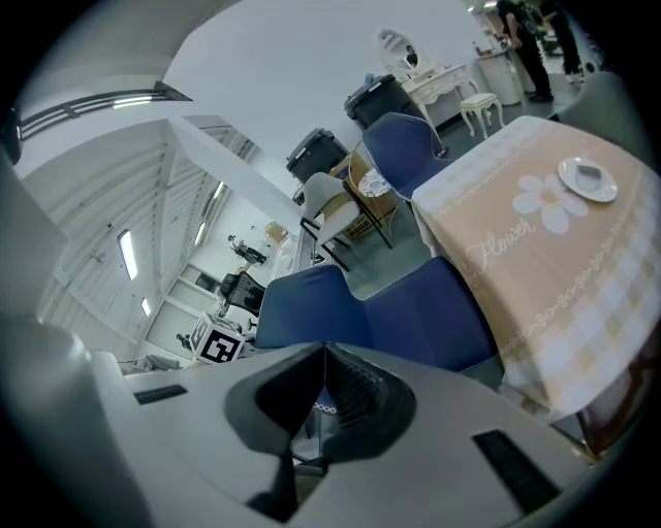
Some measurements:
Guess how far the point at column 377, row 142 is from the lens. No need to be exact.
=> It's 70 centimetres away.
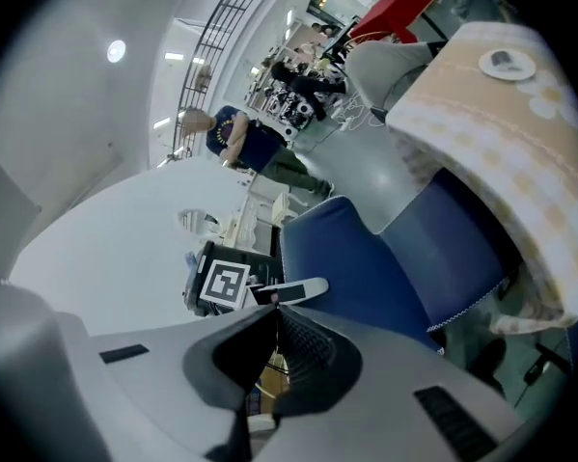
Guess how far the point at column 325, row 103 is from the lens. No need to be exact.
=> It's 258 centimetres away.
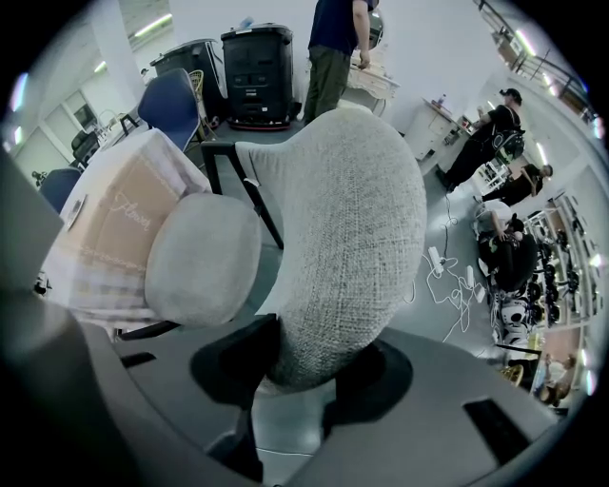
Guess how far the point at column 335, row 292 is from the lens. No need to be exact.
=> It's 8 centimetres away.
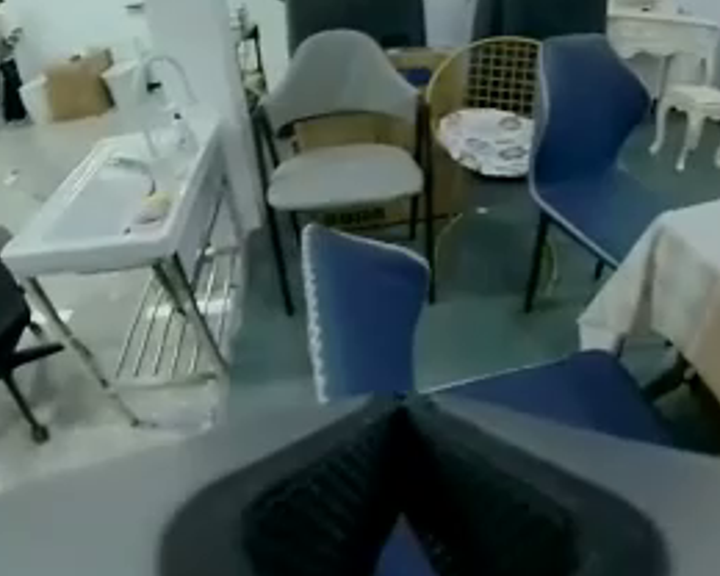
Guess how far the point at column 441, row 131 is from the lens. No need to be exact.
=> It's 118 centimetres away.
